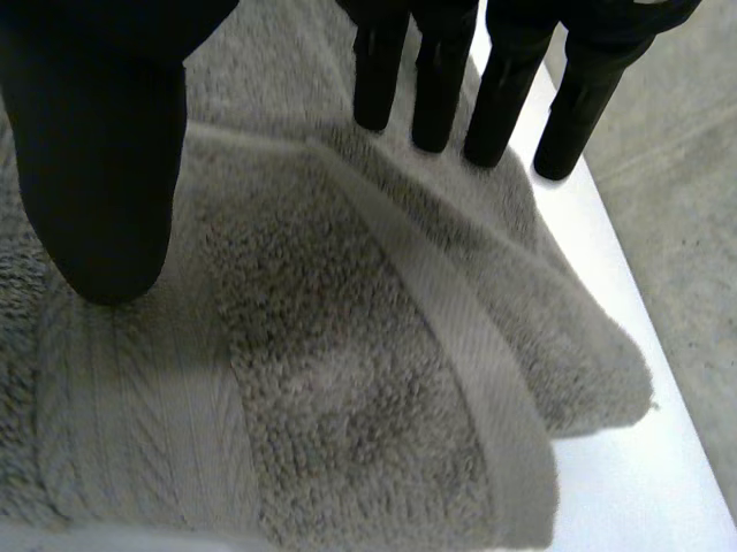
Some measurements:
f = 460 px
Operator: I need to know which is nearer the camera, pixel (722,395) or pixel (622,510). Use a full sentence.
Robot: In this photo, of pixel (722,395) and pixel (622,510), the one closer to the camera is pixel (622,510).
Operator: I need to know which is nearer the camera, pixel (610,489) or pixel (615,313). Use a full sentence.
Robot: In this photo, of pixel (610,489) and pixel (615,313), the one closer to the camera is pixel (610,489).
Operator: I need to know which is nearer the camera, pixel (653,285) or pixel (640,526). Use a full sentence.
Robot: In this photo, of pixel (653,285) and pixel (640,526), the one closer to the camera is pixel (640,526).
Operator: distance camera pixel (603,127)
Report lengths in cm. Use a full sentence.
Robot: The range from the camera to pixel (603,127) is 53.7 cm.
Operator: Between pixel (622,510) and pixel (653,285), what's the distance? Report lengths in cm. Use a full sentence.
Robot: The actual distance between pixel (622,510) and pixel (653,285) is close to 29.2 cm.
